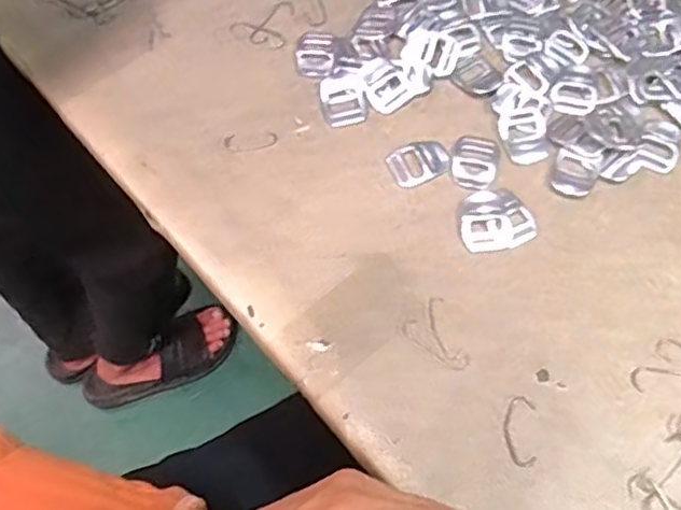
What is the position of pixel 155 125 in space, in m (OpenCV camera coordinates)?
(-0.126, -0.088, 0.464)

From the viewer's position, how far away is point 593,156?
1.452ft

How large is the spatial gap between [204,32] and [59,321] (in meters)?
0.739

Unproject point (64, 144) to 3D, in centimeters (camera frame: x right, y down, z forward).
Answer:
(-26.4, -10.6, 65.2)

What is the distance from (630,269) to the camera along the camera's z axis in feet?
1.365

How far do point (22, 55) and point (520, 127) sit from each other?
357 mm

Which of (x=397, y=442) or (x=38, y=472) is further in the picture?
(x=397, y=442)

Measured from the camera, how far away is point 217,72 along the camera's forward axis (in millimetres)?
479

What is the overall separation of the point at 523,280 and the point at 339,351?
12.1 cm

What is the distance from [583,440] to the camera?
37.4cm

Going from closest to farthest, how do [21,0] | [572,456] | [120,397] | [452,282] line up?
[572,456]
[452,282]
[21,0]
[120,397]

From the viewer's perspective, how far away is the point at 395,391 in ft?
1.267

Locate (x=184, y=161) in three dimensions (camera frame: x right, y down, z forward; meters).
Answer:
(-0.103, -0.061, 0.449)

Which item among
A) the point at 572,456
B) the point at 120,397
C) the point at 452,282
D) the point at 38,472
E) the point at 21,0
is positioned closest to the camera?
the point at 38,472

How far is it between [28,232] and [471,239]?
1.976 feet

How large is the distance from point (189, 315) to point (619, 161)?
938mm

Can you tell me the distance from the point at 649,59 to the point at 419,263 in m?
0.225

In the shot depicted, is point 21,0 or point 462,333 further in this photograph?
point 21,0

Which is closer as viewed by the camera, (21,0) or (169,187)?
(169,187)

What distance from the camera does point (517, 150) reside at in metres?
0.448

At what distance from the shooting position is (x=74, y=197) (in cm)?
75.1

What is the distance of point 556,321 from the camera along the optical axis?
1.321 ft

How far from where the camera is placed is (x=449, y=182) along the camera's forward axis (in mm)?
442
